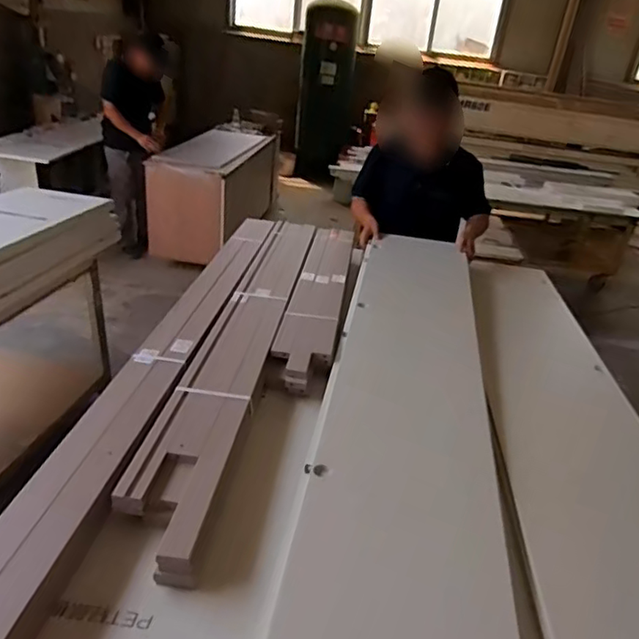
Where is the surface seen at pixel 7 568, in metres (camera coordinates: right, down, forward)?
(-0.414, 0.332, 0.750)

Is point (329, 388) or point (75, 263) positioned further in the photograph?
point (75, 263)

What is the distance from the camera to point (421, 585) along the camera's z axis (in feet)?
2.606

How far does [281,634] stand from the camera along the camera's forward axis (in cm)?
71.7

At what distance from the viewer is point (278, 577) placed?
814 millimetres

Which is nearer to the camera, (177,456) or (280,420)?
(177,456)

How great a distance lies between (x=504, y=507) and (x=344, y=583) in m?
0.352

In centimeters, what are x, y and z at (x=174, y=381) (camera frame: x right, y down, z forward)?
(-30.2, 13.2, 120.5)

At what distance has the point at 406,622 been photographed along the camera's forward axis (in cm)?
75.5

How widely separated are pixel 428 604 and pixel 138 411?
63.2 cm

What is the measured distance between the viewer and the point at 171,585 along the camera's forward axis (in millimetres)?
821

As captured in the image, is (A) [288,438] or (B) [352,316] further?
(B) [352,316]

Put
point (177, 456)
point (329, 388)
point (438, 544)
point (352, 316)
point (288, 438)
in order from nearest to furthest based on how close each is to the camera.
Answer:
point (438, 544) → point (177, 456) → point (288, 438) → point (329, 388) → point (352, 316)

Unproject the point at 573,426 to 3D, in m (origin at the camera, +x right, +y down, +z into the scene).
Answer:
(0.568, 0.239, 1.248)

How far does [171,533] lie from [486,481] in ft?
1.848

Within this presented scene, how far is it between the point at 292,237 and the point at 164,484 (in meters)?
1.315

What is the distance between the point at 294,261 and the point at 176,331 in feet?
2.021

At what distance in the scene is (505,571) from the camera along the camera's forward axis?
0.827m

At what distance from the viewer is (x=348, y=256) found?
200.6 cm

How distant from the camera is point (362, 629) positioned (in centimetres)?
74.1

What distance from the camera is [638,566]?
3.383 ft

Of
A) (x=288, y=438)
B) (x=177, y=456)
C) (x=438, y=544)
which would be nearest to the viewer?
(x=438, y=544)

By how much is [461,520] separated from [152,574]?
1.638 ft
